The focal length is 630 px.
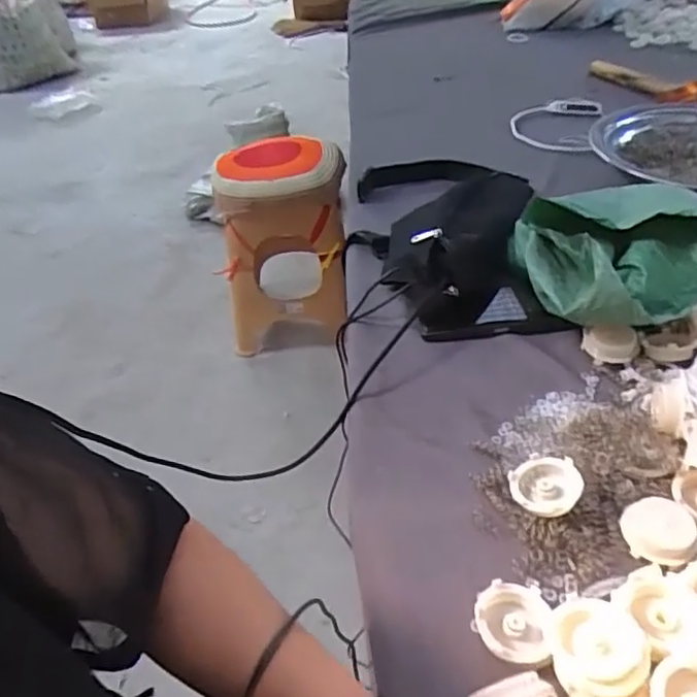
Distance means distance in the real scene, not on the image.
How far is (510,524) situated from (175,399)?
55.91 inches

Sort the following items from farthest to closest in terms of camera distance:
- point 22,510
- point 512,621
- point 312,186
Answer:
1. point 312,186
2. point 512,621
3. point 22,510

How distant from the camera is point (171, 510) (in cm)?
37.8

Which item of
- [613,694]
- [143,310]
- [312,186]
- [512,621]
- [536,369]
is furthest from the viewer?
[143,310]

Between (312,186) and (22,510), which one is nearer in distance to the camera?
(22,510)

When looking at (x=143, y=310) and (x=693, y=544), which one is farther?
(x=143, y=310)

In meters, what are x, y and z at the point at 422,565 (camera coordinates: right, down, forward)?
(0.057, 0.167, 0.481)

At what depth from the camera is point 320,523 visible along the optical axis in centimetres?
134.3

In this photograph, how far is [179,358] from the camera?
5.930ft

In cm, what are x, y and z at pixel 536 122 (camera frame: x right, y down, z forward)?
(35.9, -43.2, 119.5)

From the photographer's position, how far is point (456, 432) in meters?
0.591

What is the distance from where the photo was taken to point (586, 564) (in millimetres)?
462

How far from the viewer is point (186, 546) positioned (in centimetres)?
37.7

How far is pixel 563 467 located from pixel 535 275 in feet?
0.755

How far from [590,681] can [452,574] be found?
4.62 inches

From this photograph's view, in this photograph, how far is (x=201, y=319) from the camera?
5.955ft

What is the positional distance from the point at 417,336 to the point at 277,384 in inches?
40.68

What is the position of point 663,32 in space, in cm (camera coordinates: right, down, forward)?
(78.1, -78.3, 155.1)

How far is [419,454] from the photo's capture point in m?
0.580

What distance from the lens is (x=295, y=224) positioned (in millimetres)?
1541

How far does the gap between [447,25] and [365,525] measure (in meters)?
1.609

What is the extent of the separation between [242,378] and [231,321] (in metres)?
0.181

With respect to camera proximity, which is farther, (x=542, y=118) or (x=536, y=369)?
(x=542, y=118)
